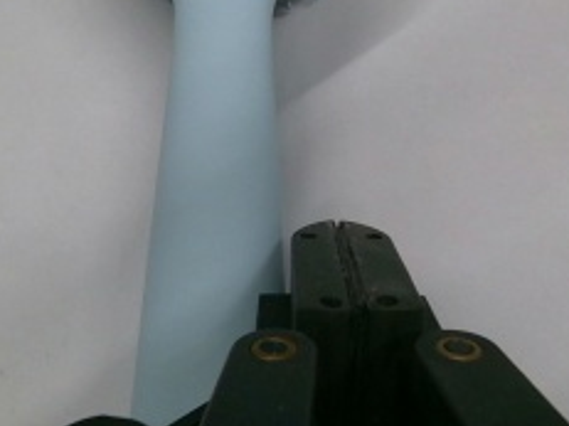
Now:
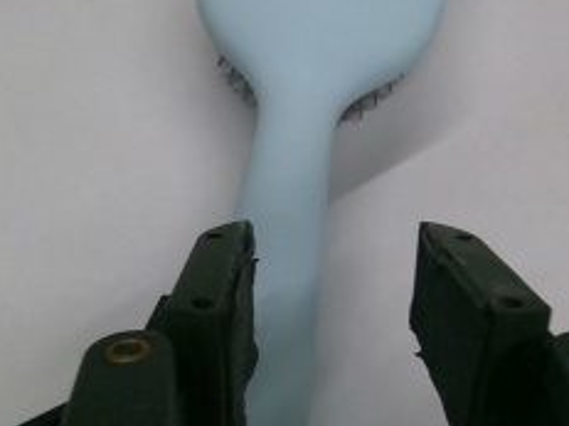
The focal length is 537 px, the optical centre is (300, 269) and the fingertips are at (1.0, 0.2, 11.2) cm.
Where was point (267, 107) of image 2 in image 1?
[184, 12]
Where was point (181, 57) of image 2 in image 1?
out of view
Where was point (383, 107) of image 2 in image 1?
out of view
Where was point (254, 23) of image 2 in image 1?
out of view
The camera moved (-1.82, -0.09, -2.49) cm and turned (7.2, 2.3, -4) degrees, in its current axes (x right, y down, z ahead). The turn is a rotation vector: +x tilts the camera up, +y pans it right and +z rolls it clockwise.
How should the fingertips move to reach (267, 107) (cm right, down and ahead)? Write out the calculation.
Match in image 1: (184, 12)
Lens distortion: small
Without the rotation = (184, 12) rotated by (-7.2, -2.3, 4) degrees = (183, 81)
Parallax in x = 183 - 267 = -84 px
Pixels from centre = 183 - 300 = -117 px
Depth = (focal length * move right - pixels from centre * move ahead) / parallax = (537 * (-1.82) - (-117) * (-2.49)) / (-84) = (-977.34 - 291.33) / (-84) = -1268.67 / (-84) = 15.1 cm
Right of the camera = (x - centre x) * depth / focal length = (267 - 300) * 15.1 / 537 = -0.9 cm
Down from the camera = (y - centre y) * depth / focal length = (107 - 269) * 15.1 / 537 = -4.6 cm
From the fingertips = (right, down, depth) - fingertips = (-0.9, -4.6, 15.1) - (1.0, 0.2, 11.2) = (-1.9, -4.8, 3.9) cm
Between the fingers? no
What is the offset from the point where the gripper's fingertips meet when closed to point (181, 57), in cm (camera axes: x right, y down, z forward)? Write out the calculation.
Match in image 1: out of view, so can't triangulate
Depth: about 18.1 cm
Right of the camera = (x - centre x) * depth / focal length = (181 - 300) * 18.1 / 537 = -4.0 cm
Down from the camera = (y - centre y) * depth / focal length = (57 - 269) * 18.1 / 537 = -7.1 cm
From the fingertips = (right, down, depth) - fingertips = (-4.0, -7.1, 18.1) - (1.0, 0.2, 11.2) = (-5.0, -7.3, 6.9) cm
Between the fingers? no
